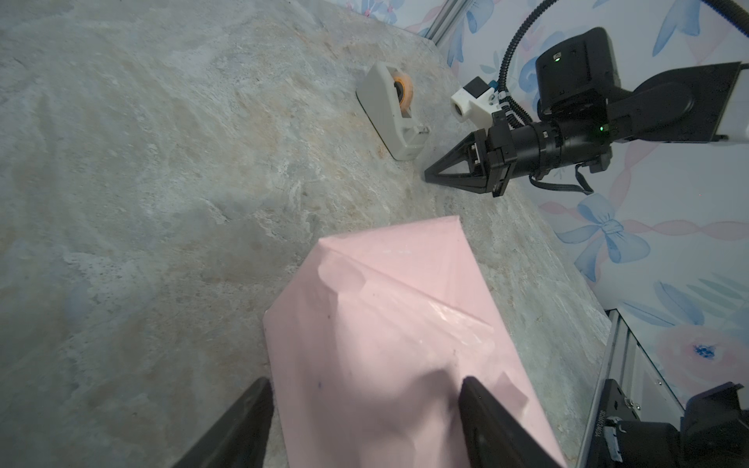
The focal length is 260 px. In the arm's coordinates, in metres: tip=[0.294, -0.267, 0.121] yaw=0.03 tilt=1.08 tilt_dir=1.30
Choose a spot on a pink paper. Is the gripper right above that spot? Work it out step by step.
Pink paper: pixel (383, 320)
Where the gripper would land: (366, 391)
Error right in the image ≈ -0.001 m
Error up in the image ≈ 0.020 m
Image right, in the arm's axes = (cos(yaw), sin(yaw)) = (cos(0.03), sin(0.03)) = (1.000, 0.030)
Image up, in the arm's axes = (-sin(yaw), cos(yaw)) = (-0.030, 1.000)
Move = error right × image right + error up × image up = -0.001 × (1.000, 0.030) + 0.020 × (-0.030, 1.000) = (-0.002, 0.020) m
Target = tip + move = (0.294, -0.267) + (-0.002, 0.020) = (0.292, -0.247) m
Length of the move = √((-0.002)² + 0.020²) = 0.02010 m
Lined up (within 0.02 m)? 0.02010 ≥ 0.02, so no
